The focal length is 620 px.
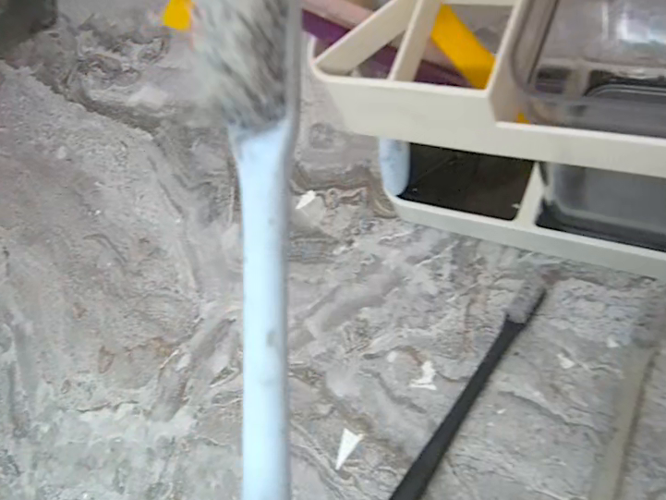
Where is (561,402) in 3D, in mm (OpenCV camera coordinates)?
(97, 63, 273)

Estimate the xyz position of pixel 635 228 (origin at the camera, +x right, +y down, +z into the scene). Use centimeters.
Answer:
(12.4, -0.7, 27.3)

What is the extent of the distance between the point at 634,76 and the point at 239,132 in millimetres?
159

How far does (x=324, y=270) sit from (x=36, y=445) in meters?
0.217

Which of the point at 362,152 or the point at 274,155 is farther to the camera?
the point at 362,152

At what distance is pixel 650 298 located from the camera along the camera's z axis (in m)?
0.277

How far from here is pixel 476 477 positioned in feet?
0.901

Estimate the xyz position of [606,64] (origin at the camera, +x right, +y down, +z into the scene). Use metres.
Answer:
(0.085, -0.053, 0.212)

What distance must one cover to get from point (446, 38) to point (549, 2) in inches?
1.43

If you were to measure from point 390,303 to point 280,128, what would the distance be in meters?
0.230

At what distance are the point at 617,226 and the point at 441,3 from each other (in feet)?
0.381

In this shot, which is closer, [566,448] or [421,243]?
[566,448]

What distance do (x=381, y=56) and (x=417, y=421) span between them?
15.3 centimetres

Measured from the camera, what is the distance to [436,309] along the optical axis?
0.310m

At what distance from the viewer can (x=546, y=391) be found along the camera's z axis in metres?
0.278

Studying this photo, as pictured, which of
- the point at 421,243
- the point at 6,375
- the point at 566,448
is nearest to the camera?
the point at 566,448

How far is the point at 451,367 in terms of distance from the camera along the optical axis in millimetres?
297

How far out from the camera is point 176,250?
386mm

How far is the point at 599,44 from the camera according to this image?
21.4 centimetres

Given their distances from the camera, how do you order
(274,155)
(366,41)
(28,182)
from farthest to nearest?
(28,182)
(366,41)
(274,155)

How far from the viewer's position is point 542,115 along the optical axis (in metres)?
0.218

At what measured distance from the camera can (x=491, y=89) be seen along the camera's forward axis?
0.688 feet

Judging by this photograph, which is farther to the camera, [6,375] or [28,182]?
[28,182]
